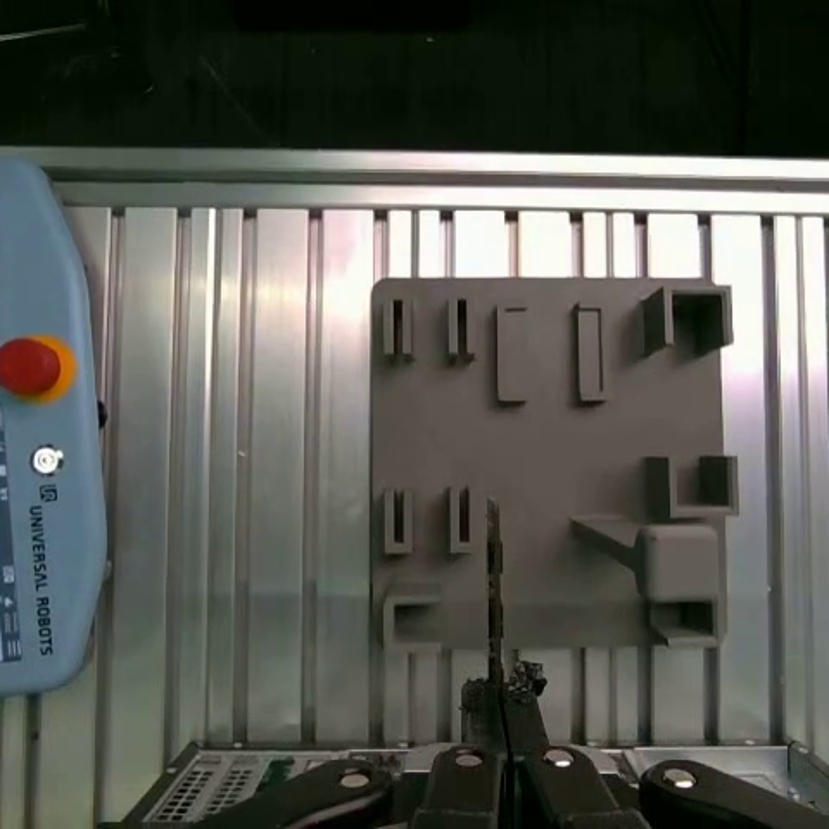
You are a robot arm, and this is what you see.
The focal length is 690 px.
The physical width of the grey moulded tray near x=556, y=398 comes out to 8.0 in.
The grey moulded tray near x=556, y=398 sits 15.9 in from the camera.
